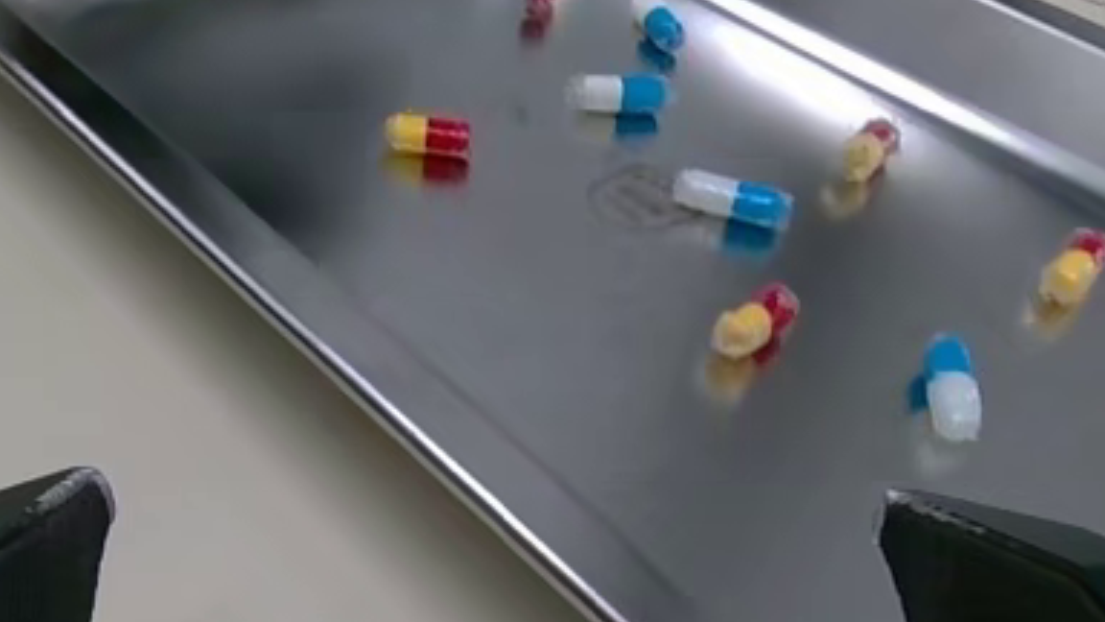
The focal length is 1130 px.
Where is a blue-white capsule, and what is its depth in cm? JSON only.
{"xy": [588, 90], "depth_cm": 25.1}
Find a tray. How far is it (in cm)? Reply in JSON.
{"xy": [223, 4], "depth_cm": 27.4}
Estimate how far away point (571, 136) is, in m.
0.246
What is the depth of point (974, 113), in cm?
27.0
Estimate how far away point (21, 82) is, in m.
0.197
